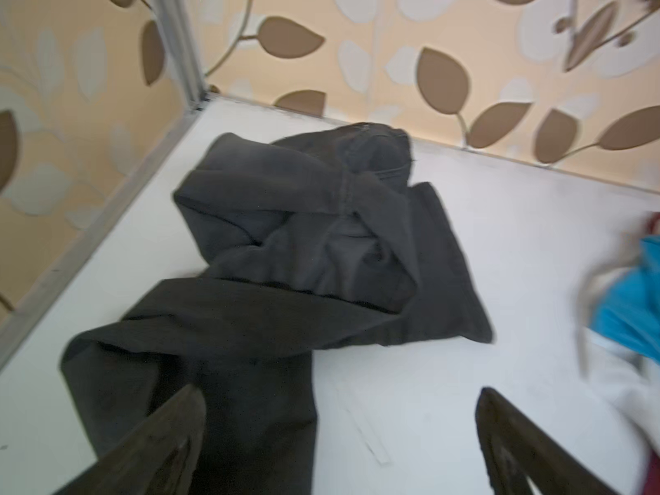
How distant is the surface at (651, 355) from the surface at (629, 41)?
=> As the crow flies, the surface at (629, 41) to the surface at (651, 355) is 37.1 cm.
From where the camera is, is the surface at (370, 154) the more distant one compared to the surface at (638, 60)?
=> No.
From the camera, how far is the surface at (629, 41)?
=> The estimated depth of the surface at (629, 41) from the camera is 34.7 cm.
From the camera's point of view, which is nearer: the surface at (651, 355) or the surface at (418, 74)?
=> Between the surface at (651, 355) and the surface at (418, 74), the one more in the foreground is the surface at (651, 355).
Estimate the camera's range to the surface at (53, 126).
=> The camera's distance to the surface at (53, 126) comes out to 31.7 cm.
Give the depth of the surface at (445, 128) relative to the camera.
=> The z-distance from the camera to the surface at (445, 128) is 47.6 cm.
